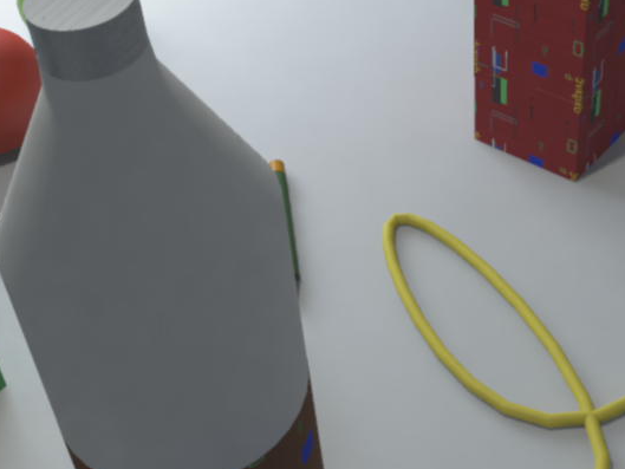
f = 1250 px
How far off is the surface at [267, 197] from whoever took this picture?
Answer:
363 millimetres.
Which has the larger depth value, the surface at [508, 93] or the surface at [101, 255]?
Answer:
The surface at [508, 93].
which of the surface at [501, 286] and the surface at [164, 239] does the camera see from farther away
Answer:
The surface at [501, 286].
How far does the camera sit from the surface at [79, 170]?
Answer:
329 millimetres.
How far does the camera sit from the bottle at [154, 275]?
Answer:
338 millimetres.
